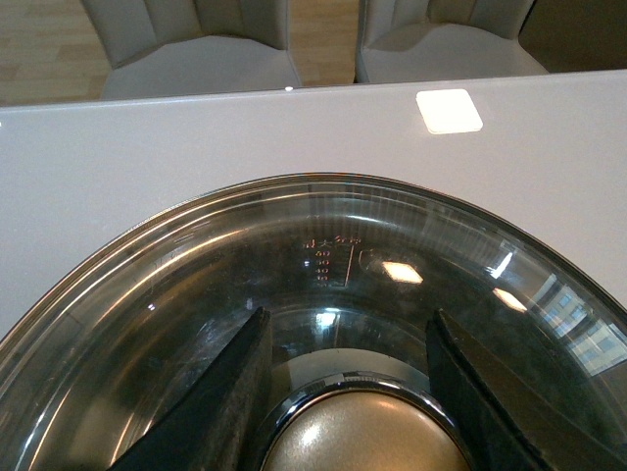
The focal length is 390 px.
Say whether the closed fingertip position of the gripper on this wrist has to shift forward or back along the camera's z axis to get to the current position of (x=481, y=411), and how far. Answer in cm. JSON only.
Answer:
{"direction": "back", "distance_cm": 3.1}

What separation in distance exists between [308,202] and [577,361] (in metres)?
0.129

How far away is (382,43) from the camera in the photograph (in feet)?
3.358

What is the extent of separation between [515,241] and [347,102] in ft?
1.029

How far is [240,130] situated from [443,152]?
0.693 feet

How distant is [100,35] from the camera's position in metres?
0.912

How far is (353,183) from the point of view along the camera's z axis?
0.610 feet

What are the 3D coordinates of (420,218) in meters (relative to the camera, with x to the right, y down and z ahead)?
(0.050, -0.011, 0.182)

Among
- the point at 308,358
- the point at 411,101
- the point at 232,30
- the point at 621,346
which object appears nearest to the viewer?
the point at 308,358

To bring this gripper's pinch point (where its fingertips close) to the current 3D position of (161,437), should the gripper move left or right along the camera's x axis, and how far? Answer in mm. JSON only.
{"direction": "left", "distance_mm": 32}

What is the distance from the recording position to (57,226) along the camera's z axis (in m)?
0.344

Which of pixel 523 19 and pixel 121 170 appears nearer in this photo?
pixel 121 170

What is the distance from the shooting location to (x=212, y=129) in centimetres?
41.0

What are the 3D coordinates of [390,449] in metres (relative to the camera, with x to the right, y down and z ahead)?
(0.014, 0.038, 0.072)

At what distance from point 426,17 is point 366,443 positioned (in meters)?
1.225

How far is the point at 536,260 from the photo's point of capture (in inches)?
6.50

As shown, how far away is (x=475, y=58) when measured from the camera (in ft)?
3.285

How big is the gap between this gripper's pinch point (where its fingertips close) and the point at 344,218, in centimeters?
9.2

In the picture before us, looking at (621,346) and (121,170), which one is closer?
(621,346)

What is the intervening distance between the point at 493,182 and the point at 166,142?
330 mm

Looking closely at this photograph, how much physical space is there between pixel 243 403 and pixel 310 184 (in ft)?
0.417

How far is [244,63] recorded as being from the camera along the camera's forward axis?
0.964 metres

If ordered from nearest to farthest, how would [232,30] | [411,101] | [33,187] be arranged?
[33,187] < [411,101] < [232,30]

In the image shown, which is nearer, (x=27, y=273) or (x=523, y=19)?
(x=27, y=273)

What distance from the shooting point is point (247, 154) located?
0.391 meters

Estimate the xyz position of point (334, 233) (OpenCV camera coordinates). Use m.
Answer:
(0.011, -0.004, 0.189)

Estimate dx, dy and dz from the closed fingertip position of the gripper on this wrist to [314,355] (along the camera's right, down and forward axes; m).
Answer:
(-0.008, 0.008, -0.001)
